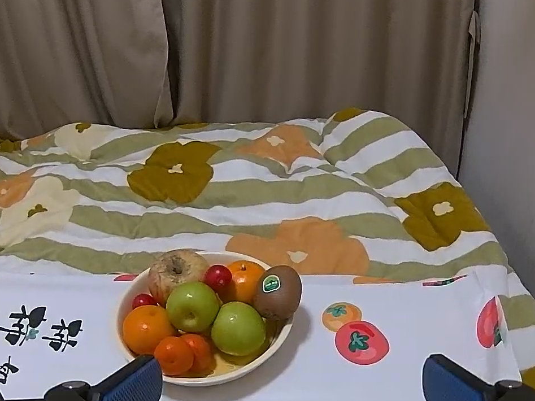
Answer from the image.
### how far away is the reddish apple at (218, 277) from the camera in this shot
Estimated at 43.5cm.

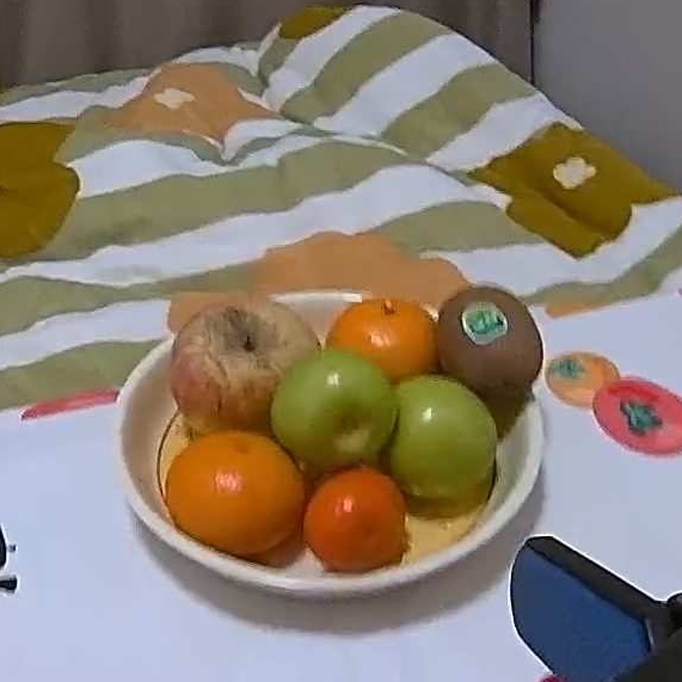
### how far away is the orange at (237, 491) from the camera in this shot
Estimated at 35.7cm.

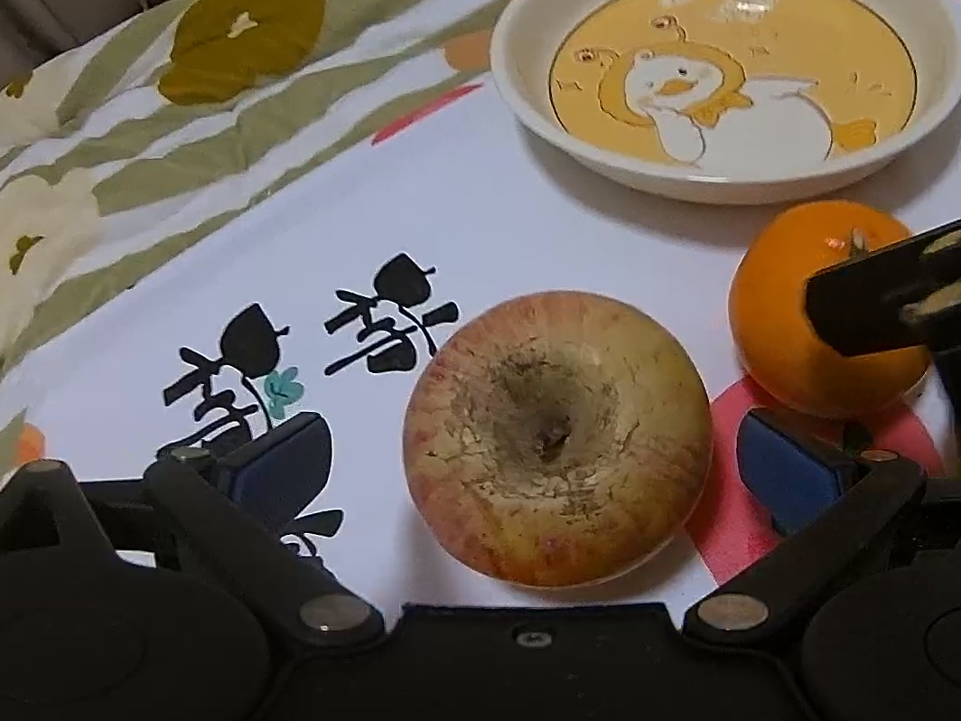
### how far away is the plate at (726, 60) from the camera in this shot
Estimated at 27.8cm.

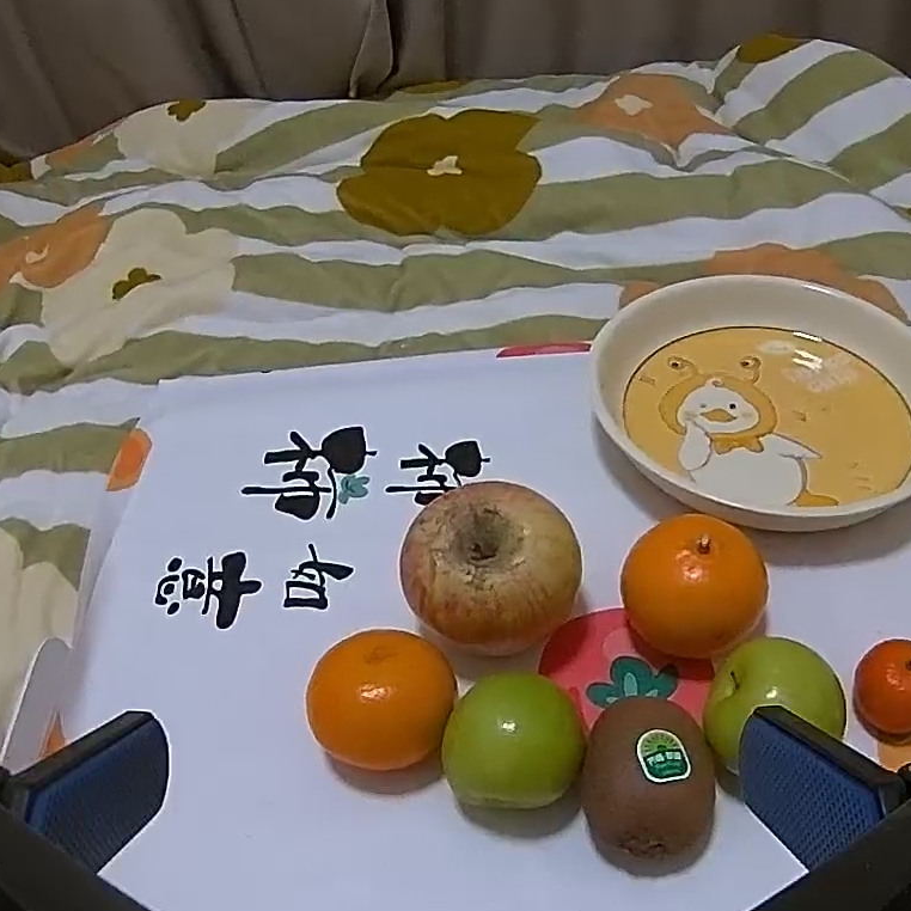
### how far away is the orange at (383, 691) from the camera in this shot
Estimated at 32.6cm.

